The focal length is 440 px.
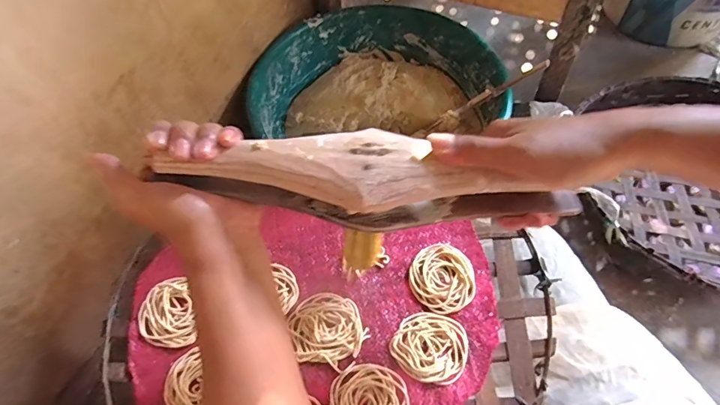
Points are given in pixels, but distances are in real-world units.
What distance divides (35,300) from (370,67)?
656mm

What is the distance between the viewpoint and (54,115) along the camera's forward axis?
0.474 meters

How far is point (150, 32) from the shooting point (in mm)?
558

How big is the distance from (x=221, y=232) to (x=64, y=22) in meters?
0.335

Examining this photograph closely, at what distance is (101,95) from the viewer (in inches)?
20.58

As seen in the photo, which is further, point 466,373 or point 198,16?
point 198,16

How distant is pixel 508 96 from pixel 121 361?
0.635 metres

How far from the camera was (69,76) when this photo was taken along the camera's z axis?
47.9 cm

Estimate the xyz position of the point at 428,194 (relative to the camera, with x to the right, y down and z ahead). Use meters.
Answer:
(0.047, -0.005, 0.297)

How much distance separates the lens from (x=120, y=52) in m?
0.531

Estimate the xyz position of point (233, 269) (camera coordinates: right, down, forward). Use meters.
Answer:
(-0.088, 0.047, 0.303)

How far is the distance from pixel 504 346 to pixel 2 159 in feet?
1.719

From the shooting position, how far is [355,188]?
290 millimetres

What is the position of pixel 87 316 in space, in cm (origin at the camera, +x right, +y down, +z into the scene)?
(-35.6, 14.8, 57.1)

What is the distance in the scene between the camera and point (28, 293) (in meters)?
0.503

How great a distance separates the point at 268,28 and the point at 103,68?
14.06 inches

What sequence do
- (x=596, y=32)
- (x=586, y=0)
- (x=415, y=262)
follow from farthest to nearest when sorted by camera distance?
(x=596, y=32) → (x=586, y=0) → (x=415, y=262)

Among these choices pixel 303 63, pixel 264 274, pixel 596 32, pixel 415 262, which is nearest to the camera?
pixel 264 274

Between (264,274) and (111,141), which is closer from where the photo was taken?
(264,274)

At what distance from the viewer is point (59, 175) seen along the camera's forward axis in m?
0.502

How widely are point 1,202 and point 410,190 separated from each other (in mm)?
434

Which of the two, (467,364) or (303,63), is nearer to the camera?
(467,364)

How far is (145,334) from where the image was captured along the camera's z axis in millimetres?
421
